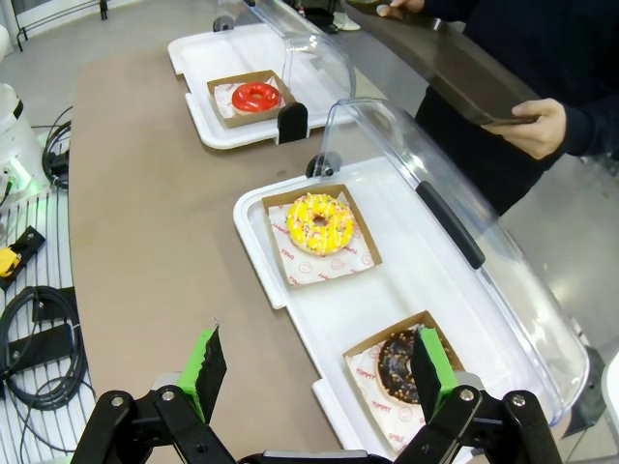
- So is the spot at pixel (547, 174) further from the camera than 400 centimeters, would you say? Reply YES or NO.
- NO
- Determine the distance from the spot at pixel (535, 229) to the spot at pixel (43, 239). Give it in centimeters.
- around 228.7 centimeters
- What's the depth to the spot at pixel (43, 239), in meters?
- around 0.589 meters
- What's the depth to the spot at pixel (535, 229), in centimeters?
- around 181.4 centimeters
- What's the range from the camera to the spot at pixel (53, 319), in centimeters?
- around 50.3 centimeters
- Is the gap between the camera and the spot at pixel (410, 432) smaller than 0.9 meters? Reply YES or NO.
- YES
